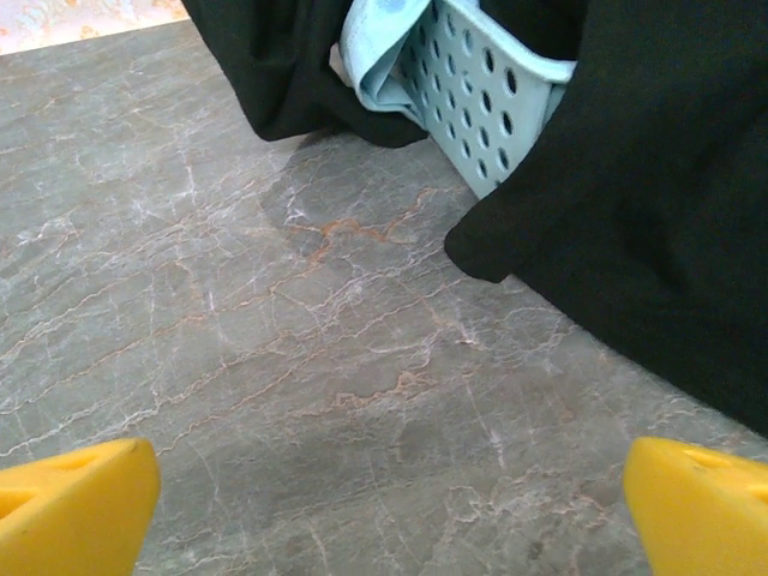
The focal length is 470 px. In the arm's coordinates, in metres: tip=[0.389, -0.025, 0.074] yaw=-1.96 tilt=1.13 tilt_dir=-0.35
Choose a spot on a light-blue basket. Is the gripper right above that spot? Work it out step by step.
Light-blue basket: pixel (486, 85)
Going straight down, the gripper lands at: (409, 524)
Error right in the image ~ 0.034 m
Error up in the image ~ 0.119 m
Image right, in the arm's axes = (cos(yaw), sin(yaw)) = (cos(-1.96), sin(-1.96)) = (-0.379, -0.925)
Image up, in the arm's axes = (-sin(yaw), cos(yaw)) = (0.925, -0.379)
Move = error right * image right + error up * image up = 0.034 * (-0.379, -0.925) + 0.119 * (0.925, -0.379) = (0.097, -0.077) m
Goal = tip + move = (0.389, -0.025) + (0.097, -0.077) = (0.486, -0.102) m
Length of the move = sqrt(0.097**2 + (-0.077)**2) = 0.124 m
Lined up (within 0.02 m)? 0.124 >= 0.02, so no
